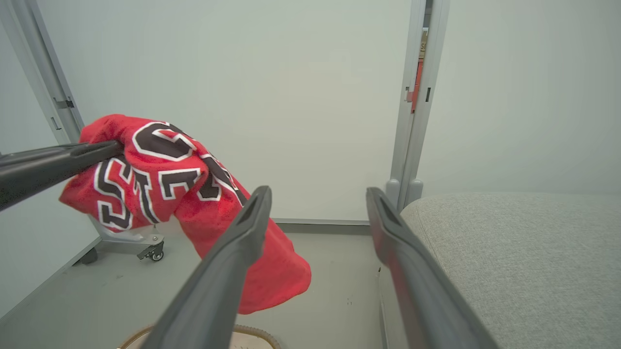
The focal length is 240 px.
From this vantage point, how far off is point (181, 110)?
Roughly 675 mm.
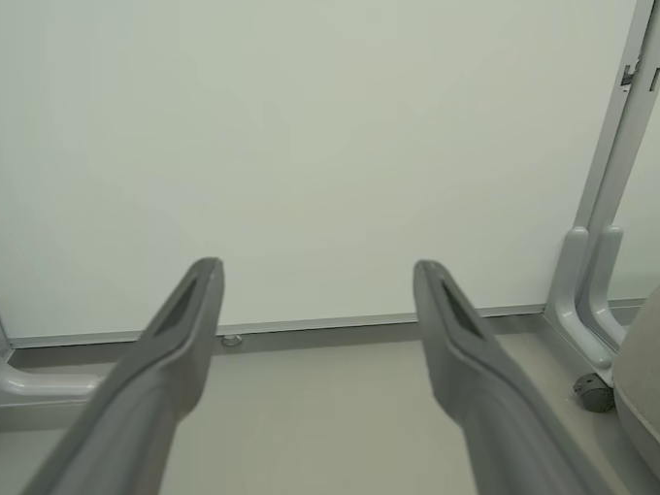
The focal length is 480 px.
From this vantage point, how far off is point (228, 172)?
Roughly 670 mm.
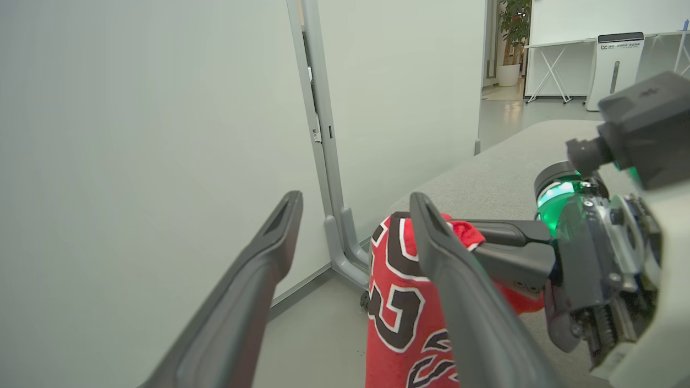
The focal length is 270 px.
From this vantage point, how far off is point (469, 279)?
Roughly 72 mm.
